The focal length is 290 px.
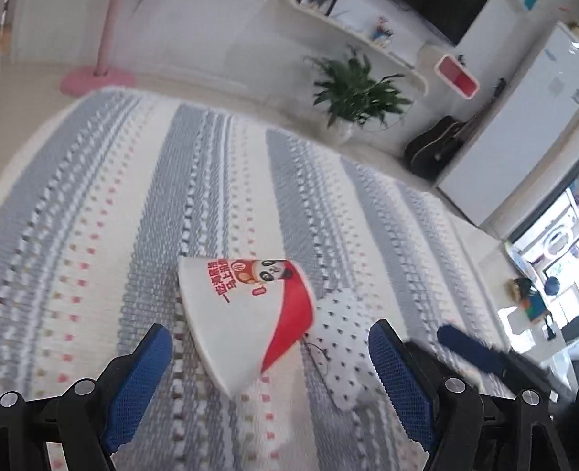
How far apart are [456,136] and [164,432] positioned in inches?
86.78

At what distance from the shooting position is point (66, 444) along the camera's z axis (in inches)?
1.57

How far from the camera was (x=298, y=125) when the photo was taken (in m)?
1.529

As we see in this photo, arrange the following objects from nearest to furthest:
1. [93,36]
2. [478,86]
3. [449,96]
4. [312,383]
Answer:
[312,383] → [93,36] → [478,86] → [449,96]

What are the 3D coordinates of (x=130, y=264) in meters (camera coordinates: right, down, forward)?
(-0.102, 0.018, 0.170)

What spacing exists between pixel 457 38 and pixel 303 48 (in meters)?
0.973

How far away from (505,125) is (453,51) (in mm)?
582

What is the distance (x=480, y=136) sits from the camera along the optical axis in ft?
5.276

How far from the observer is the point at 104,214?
18.3cm

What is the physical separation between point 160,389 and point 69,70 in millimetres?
1644

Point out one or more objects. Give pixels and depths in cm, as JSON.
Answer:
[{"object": "woven rug", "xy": [90, 239], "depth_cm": 16.5}, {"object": "wall shelf", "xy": [352, 32], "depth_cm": 121.4}, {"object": "white dotted wrapper", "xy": [343, 345], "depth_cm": 20.8}, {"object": "potted plant", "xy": [358, 91], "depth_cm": 122.6}, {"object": "paper cup", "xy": [243, 316], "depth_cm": 15.3}, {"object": "pink coat stand", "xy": [104, 29], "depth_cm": 83.3}]

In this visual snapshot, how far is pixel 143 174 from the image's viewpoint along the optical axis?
226 mm

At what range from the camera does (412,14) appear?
1208mm

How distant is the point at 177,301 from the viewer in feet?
0.559

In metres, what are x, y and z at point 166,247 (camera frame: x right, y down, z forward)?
(-0.085, 0.008, 0.193)

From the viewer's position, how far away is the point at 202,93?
1.301 meters

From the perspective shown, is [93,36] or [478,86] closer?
[93,36]

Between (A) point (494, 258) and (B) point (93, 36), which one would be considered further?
(B) point (93, 36)
